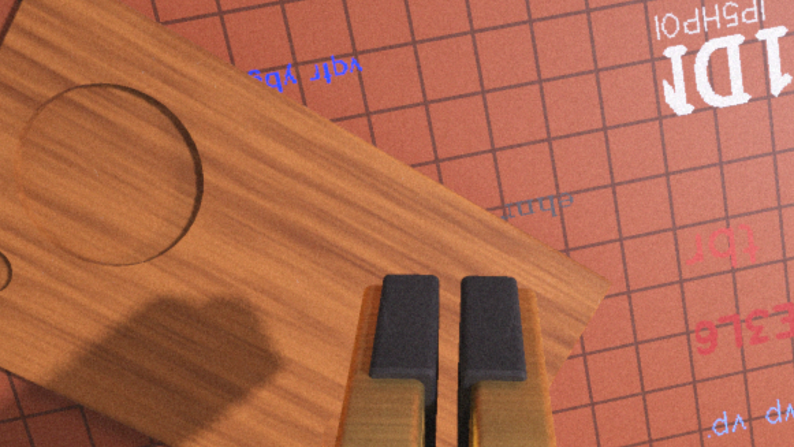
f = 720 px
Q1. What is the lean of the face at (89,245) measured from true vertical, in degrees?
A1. About 90°.

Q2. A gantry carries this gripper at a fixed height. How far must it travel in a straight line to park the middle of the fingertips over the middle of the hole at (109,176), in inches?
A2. About 3.1 inches.

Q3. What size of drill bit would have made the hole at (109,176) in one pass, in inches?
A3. About 1.7 inches.

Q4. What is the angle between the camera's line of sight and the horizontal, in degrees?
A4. About 83°.

